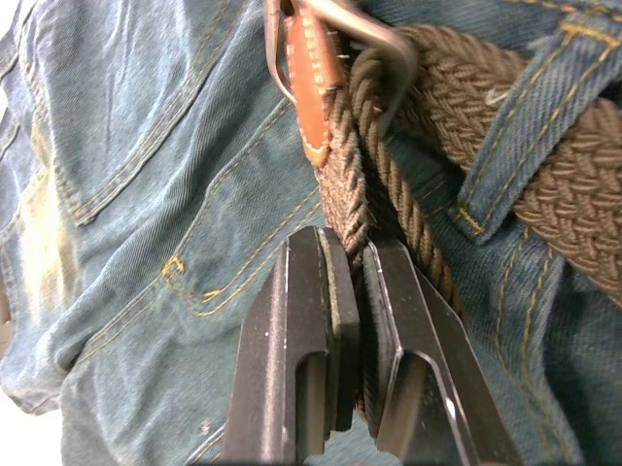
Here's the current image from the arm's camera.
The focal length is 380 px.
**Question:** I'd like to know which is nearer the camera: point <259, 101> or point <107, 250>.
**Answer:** point <259, 101>

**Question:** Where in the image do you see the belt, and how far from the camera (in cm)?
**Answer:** <344, 198>, 7.8 cm

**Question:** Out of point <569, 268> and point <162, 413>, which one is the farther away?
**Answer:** point <162, 413>

